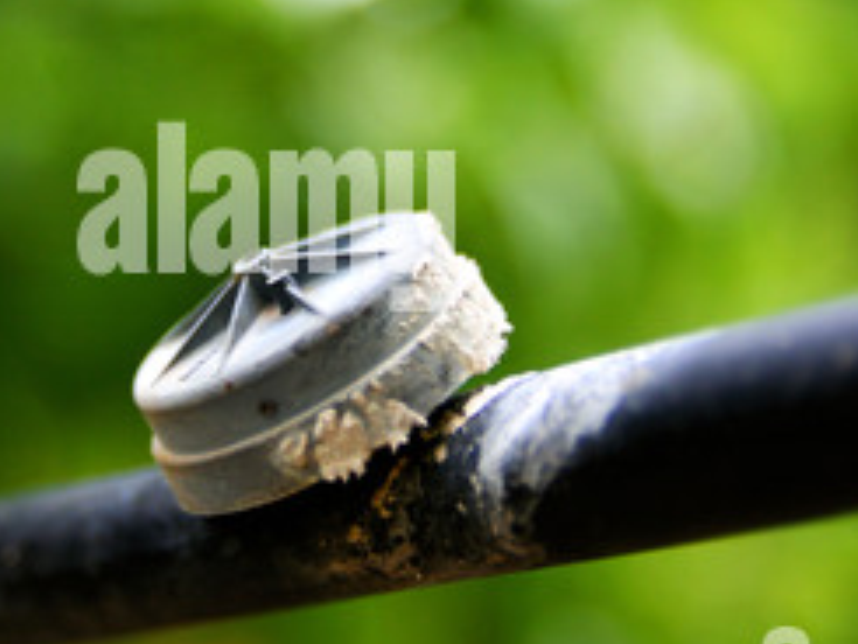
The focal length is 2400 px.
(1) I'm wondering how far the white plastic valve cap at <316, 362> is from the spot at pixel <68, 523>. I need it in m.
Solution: 0.038 metres
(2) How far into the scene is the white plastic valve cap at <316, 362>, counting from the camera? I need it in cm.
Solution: 19.2 centimetres
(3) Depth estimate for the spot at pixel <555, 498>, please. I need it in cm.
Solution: 18.0 centimetres
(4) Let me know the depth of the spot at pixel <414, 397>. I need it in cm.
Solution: 19.3 centimetres
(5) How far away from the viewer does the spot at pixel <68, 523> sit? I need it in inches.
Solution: 8.6 inches
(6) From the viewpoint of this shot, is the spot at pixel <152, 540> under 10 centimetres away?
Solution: no
